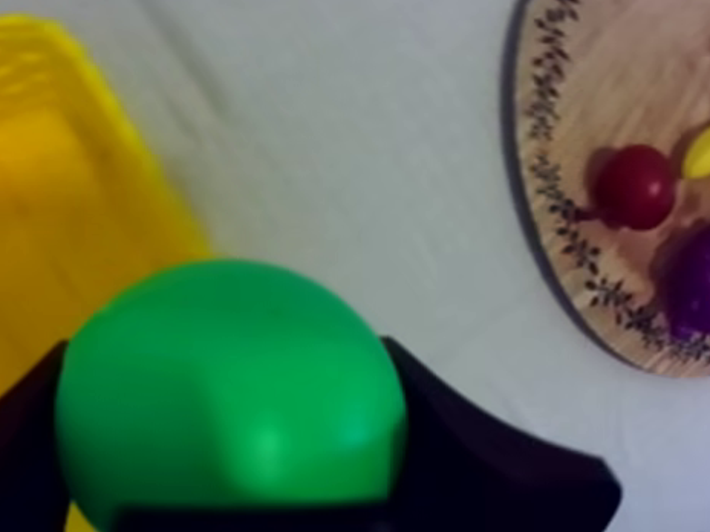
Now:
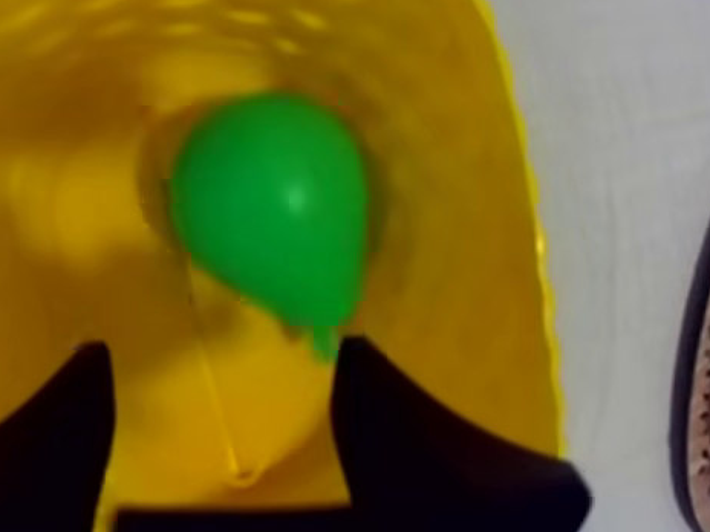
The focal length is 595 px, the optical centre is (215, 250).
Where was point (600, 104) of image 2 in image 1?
[324, 41]
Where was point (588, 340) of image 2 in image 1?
[383, 231]
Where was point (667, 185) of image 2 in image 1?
[421, 78]
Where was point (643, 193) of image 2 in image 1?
[394, 94]
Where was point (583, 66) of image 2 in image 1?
[298, 18]
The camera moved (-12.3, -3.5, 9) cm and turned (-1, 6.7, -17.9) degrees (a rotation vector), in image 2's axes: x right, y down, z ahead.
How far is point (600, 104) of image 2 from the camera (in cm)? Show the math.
Match in image 1: (324, 41)
Lens distortion: too large to triangulate
Depth by eye ≈ 23.0 cm
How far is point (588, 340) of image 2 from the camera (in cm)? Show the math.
Match in image 1: (383, 231)
Lens distortion: too large to triangulate
Depth by eye ≈ 24.1 cm
